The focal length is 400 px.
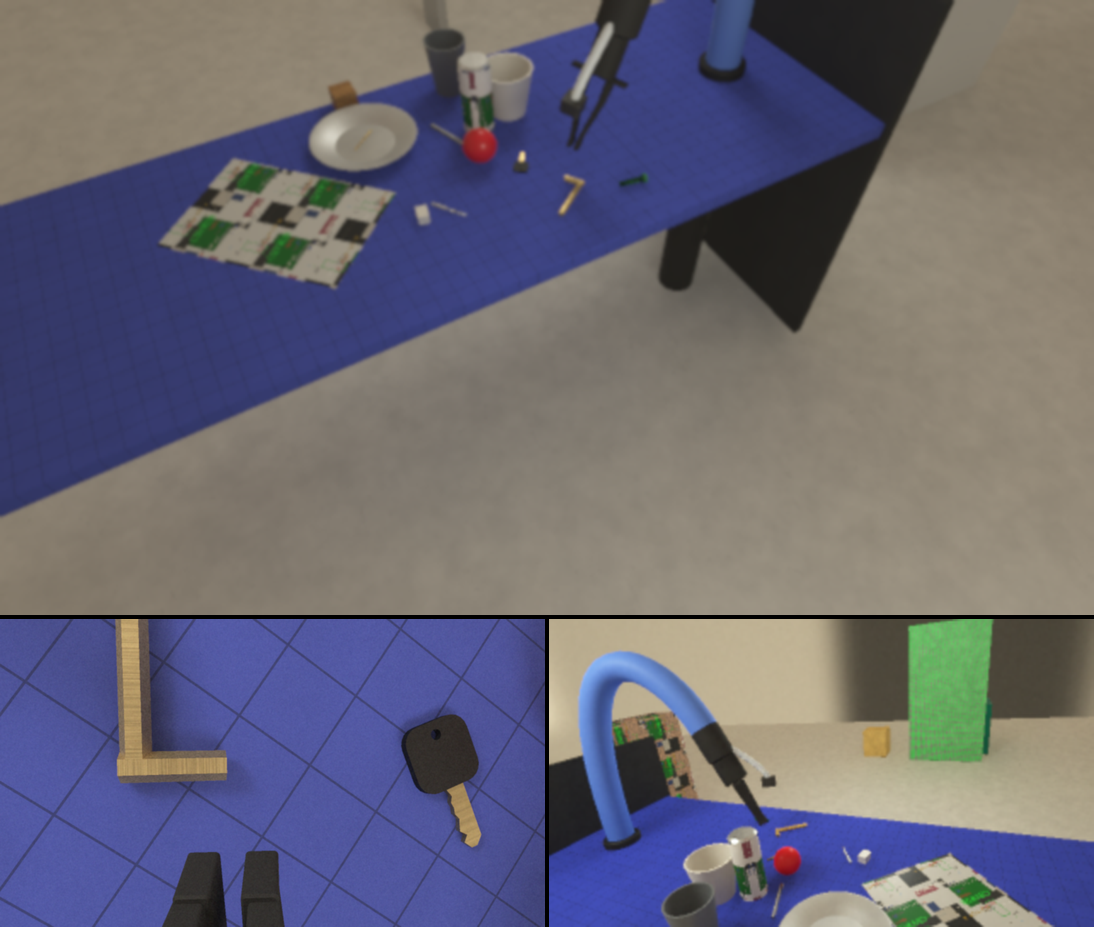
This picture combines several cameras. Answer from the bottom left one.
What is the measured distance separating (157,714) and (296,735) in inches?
1.88

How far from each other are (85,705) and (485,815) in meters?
0.148

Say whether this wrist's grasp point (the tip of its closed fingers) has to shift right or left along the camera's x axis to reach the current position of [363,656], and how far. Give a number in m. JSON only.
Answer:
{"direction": "right", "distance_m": 0.041}

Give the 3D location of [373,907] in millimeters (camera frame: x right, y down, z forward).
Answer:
(37, 49, 145)

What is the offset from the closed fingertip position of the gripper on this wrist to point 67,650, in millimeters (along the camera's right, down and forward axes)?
(-56, -65, 37)

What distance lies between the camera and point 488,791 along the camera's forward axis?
0.153 meters

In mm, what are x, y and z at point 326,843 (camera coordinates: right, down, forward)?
(19, 25, 142)

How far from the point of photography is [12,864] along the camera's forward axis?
0.124m

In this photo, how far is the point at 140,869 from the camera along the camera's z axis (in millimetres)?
131

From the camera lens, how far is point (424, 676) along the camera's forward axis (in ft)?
0.483

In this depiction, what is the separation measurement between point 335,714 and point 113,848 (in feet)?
0.287

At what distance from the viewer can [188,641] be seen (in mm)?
132

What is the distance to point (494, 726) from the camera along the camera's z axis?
153 mm

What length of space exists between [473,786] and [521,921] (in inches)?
2.24

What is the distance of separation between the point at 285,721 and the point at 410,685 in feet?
0.160

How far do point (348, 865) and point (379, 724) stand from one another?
0.171 feet

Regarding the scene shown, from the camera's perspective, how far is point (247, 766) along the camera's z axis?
13.6 cm

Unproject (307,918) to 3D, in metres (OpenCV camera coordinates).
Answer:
(0.012, 0.052, 0.141)

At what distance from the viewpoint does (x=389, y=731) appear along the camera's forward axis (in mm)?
145

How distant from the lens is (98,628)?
127mm

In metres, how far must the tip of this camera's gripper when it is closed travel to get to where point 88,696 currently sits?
0.081
